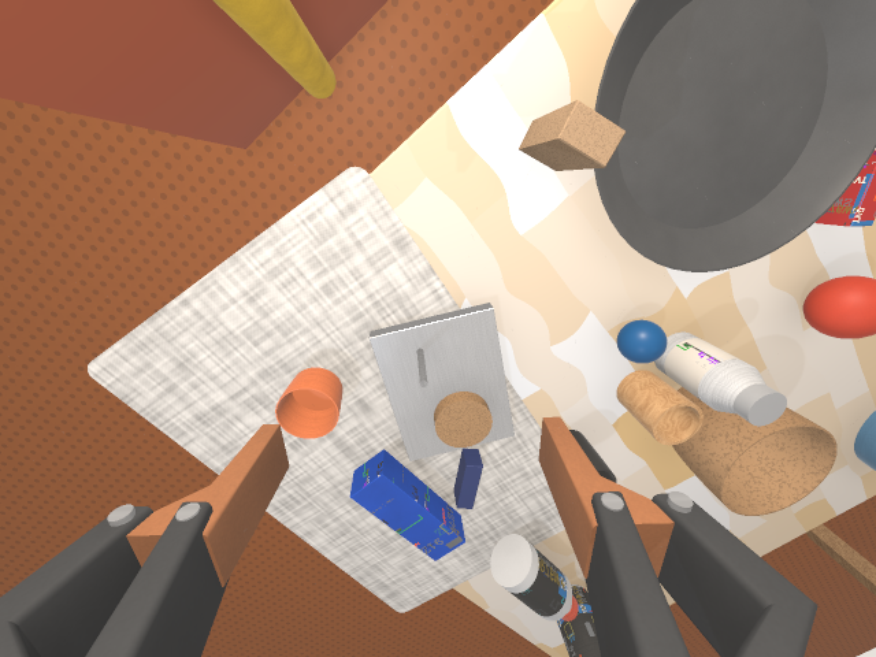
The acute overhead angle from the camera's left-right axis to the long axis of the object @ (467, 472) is 82 degrees.
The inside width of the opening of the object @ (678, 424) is 1.5 inches.
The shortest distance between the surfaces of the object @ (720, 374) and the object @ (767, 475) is 0.5 inches.
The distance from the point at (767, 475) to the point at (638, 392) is 6.1 inches.
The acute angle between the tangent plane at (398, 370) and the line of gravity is 90 degrees.
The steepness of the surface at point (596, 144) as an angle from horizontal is 0 degrees.
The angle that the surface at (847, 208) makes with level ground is 90 degrees.
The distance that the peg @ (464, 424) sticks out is 0.6 inches.
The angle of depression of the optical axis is 67 degrees.
